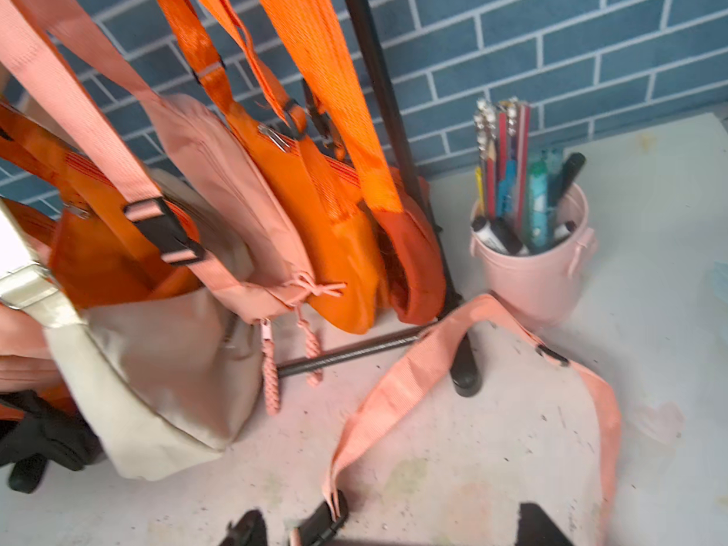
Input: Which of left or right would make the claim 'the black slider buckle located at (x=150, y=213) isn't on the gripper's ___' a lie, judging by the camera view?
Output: left
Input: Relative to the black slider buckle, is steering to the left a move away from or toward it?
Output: toward
